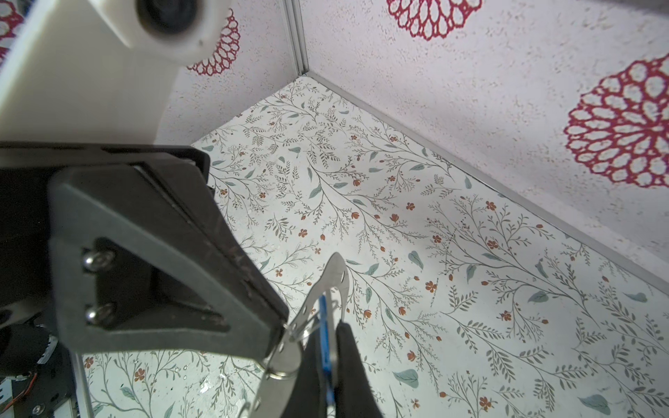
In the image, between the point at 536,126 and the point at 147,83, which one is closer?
the point at 147,83

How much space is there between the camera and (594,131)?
0.340 meters

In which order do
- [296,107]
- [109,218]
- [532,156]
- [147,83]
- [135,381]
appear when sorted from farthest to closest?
1. [296,107]
2. [532,156]
3. [135,381]
4. [147,83]
5. [109,218]

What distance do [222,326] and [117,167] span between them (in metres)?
0.063

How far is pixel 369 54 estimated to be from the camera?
1.824 ft

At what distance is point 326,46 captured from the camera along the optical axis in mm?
644

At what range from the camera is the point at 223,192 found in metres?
0.513

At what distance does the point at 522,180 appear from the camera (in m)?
0.457

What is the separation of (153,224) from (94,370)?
0.479m

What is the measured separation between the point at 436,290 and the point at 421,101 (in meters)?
0.378

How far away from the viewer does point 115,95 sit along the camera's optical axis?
0.085 meters

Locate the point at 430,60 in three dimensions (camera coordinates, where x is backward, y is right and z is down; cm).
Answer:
(-45.7, 19.2, -26.1)

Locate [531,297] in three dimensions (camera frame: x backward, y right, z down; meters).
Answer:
(-0.355, 0.303, 0.135)

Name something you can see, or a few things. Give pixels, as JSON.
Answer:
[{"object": "keyring", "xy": [335, 275]}]

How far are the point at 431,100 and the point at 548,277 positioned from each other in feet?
1.209

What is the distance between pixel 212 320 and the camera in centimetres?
8.5

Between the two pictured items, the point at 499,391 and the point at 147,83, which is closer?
the point at 147,83

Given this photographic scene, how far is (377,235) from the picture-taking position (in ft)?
1.408
